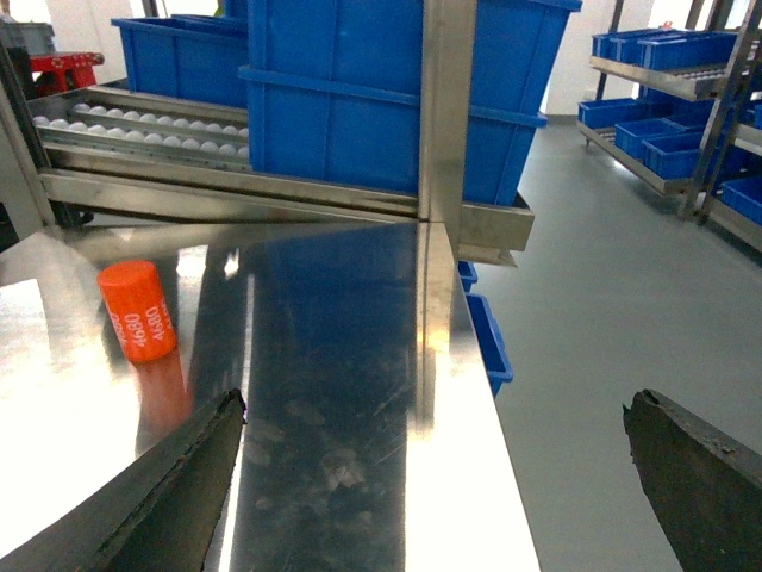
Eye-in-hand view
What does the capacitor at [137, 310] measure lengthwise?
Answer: Around 9.5cm long.
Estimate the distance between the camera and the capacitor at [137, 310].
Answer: Looks like 41.1cm.
